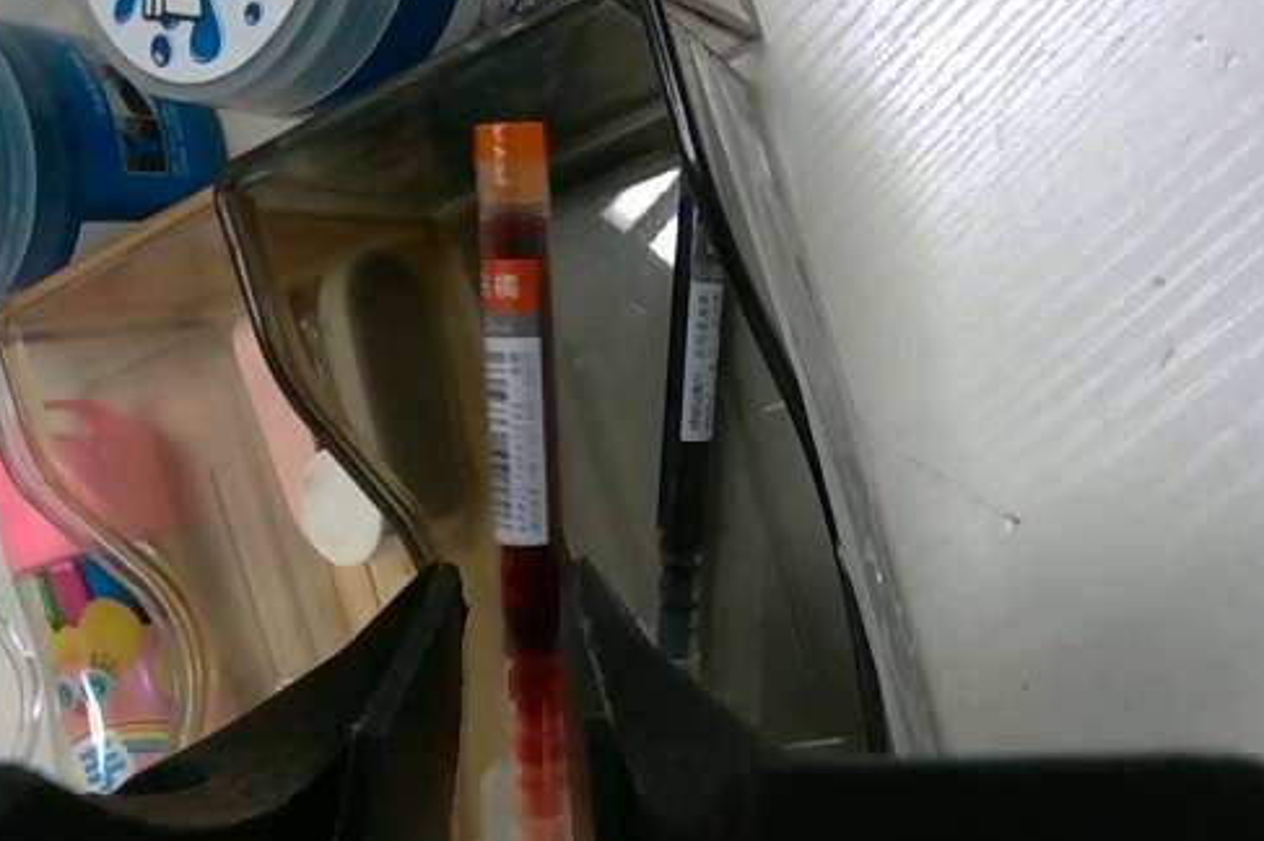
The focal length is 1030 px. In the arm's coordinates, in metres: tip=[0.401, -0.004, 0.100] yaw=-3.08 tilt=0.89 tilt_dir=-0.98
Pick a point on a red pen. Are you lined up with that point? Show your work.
Red pen: at (512, 338)
Where the gripper would land, going straight down: (683, 509)
Offset right in the image ≈ 0.007 m (measured in the arm's xy plane; from this camera angle, the point appears left of the landing spot)
Offset up in the image ≈ 0.036 m
Image right, in the arm's axes = (cos(yaw), sin(yaw)) = (cos(-3.08), sin(-3.08)) = (-0.998, -0.062)
Image up, in the arm's axes = (-sin(yaw), cos(yaw)) = (0.062, -0.998)
Move = offset right × image right + offset up × image up = 0.007 × (-0.998, -0.062) + 0.036 × (0.062, -0.998) = (-0.005, -0.036) m
Target = tip + move = (0.401, -0.004) + (-0.005, -0.036) = (0.396, -0.040) m
Length of the move = √((-0.005)² + (-0.036)²) = 0.036 m
Lined up (within 0.02 m)? 0.036 ≥ 0.02, so no
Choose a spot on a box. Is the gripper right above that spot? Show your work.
Box: at (777, 338)
Where the gripper would land, going straight down: (683, 509)
Offset right in the image ≈ 0.032 m
Offset up in the image ≈ 0.035 m
Image right, in the arm's axes = (cos(yaw), sin(yaw)) = (cos(-3.08), sin(-3.08)) = (-0.998, -0.062)
Image up, in the arm's axes = (-sin(yaw), cos(yaw)) = (0.062, -0.998)
Move = offset right × image right + offset up × image up = 0.032 × (-0.998, -0.062) + 0.035 × (0.062, -0.998) = (-0.030, -0.037) m
Target = tip + move = (0.401, -0.004) + (-0.030, -0.037) = (0.371, -0.041) m
Length of the move = √((-0.030)² + (-0.037)²) = 0.048 m
Lined up (within 0.02 m)? 0.048 ≥ 0.02, so no
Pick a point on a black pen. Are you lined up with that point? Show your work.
Black pen: at (696, 416)
Where the gripper would land, going straight down: (683, 509)
Offset right in the image ≈ 0.003 m
Offset up in the image ≈ 0.019 m
Image right, in the arm's axes = (cos(yaw), sin(yaw)) = (cos(-3.08), sin(-3.08)) = (-0.998, -0.062)
Image up, in the arm's axes = (-sin(yaw), cos(yaw)) = (0.062, -0.998)
Move = offset right × image right + offset up × image up = 0.003 × (-0.998, -0.062) + 0.019 × (0.062, -0.998) = (-0.002, -0.019) m
Target = tip + move = (0.401, -0.004) + (-0.002, -0.019) = (0.399, -0.023) m
Length of the move = √((-0.002)² + (-0.019)²) = 0.019 m
Lined up (within 0.02 m)? 0.019 < 0.02, so yes
